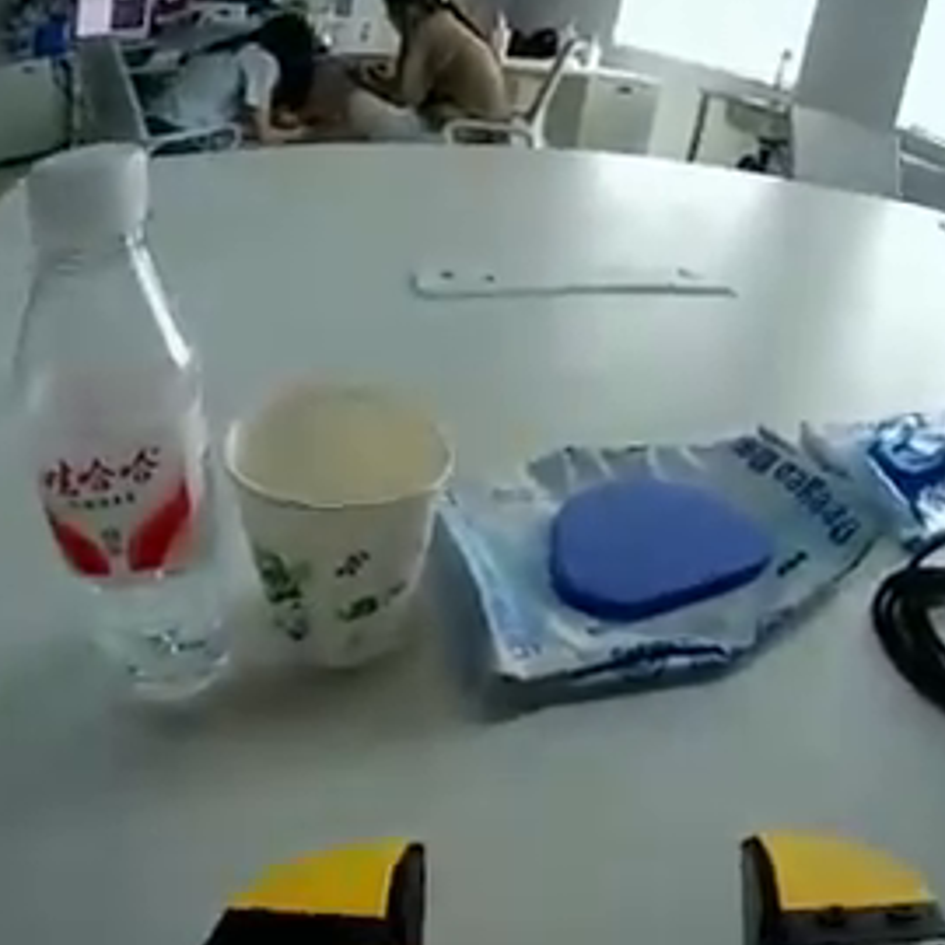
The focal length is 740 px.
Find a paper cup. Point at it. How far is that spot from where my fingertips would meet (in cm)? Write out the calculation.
Where the fingertips would meet: at (570, 806), depth ~ 12.4 cm
Paper cup: at (334, 519), depth ~ 19.9 cm
Forward = object depth - fingertip depth = 19.9 - 12.4 = 7.5 cm
Right of the fingertips ~ -6.8 cm
Down from the fingertips ~ -5.1 cm
Total distance = sqrt(forward**2 + right**2 + down**2) = sqrt(7.5**2 + (-6.8)**2 + (-5.1)**2) = 11.3 cm
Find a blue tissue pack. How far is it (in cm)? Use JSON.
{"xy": [932, 460], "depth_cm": 41.7}
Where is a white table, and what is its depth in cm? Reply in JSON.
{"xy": [600, 740], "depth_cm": 24.6}
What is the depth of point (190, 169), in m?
0.763
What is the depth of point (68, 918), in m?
0.151
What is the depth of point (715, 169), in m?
1.186
